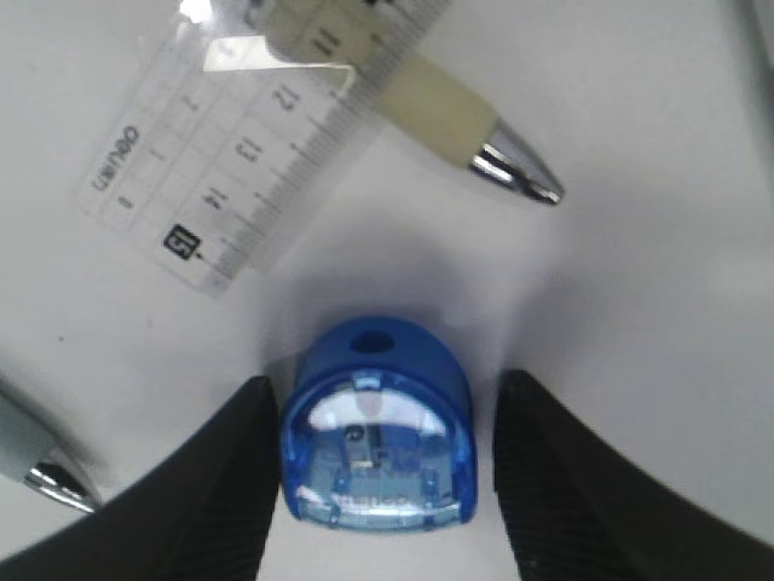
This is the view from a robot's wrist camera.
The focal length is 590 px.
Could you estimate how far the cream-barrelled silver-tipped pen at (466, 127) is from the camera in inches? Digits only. 4
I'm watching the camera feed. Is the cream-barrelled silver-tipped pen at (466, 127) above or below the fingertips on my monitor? above
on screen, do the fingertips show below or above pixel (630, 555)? above
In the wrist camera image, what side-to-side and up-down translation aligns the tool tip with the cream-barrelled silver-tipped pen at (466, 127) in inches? right by 0 / up by 2
